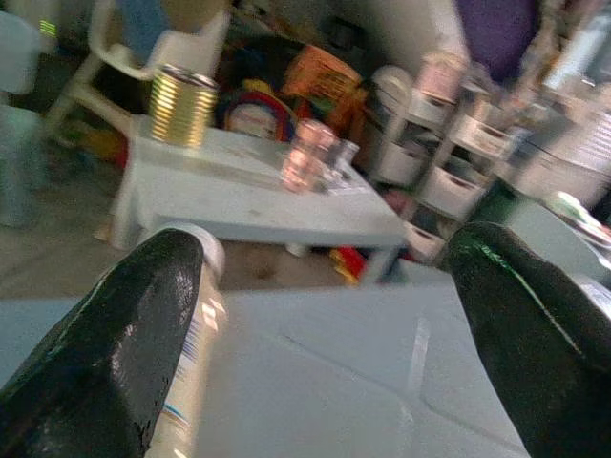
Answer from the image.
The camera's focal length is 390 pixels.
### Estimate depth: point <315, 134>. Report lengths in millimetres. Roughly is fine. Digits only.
966

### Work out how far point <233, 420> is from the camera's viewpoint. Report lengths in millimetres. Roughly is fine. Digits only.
171

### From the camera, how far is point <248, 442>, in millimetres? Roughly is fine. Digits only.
165

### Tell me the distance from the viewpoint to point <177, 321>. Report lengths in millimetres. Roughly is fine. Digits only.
83

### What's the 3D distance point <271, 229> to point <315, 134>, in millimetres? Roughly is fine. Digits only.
278

